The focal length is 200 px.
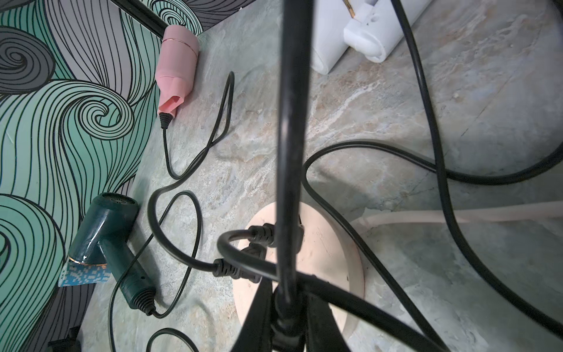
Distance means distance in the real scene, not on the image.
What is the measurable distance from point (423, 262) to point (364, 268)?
0.038m

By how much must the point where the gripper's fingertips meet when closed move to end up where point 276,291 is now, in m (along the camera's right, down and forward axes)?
(-0.004, -0.013, -0.027)

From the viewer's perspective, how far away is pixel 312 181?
0.190 metres

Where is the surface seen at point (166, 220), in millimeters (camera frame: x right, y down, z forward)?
(-201, 73, 334)

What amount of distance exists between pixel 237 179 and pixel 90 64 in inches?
19.90

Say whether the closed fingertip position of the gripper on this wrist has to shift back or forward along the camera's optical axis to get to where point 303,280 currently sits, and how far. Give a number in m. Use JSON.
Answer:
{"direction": "back", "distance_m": 0.023}

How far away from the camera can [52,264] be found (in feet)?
1.444

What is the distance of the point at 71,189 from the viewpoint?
0.456 m

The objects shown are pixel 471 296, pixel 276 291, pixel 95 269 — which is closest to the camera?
pixel 276 291

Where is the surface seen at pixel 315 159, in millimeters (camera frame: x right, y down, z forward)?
(29, -13, 194)

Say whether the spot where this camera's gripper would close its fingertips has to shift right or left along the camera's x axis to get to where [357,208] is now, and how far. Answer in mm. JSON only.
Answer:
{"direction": "right", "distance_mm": 57}

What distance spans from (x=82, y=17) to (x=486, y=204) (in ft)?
2.420

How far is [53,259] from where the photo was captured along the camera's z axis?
442 mm

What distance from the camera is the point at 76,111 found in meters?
0.451

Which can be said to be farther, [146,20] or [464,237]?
[146,20]

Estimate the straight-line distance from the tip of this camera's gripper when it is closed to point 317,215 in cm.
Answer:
6.0

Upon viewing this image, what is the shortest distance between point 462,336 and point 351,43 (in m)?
0.204

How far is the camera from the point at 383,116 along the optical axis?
167 millimetres

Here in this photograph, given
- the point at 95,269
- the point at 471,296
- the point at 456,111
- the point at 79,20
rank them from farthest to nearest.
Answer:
the point at 79,20 → the point at 95,269 → the point at 456,111 → the point at 471,296

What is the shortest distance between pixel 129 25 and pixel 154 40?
0.182 ft

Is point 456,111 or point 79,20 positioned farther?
point 79,20

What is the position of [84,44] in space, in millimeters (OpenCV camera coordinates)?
(-456, -273, 447)

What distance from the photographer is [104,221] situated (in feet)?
1.190

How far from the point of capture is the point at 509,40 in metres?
0.132

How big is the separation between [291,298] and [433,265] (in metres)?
0.111

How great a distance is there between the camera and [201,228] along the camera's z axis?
273 mm

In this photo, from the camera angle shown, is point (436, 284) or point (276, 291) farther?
point (436, 284)
